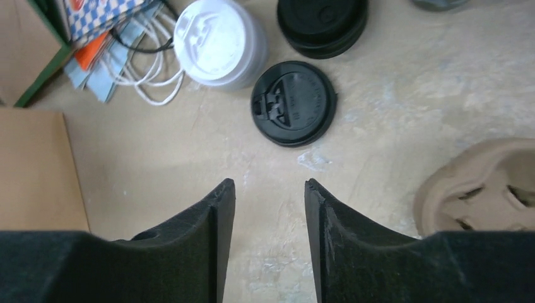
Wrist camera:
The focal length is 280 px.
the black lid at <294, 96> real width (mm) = 88
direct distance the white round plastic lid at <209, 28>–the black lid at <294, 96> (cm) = 11
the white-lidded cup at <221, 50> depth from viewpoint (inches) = 11
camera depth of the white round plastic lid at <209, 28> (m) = 0.27
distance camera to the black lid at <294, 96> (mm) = 280
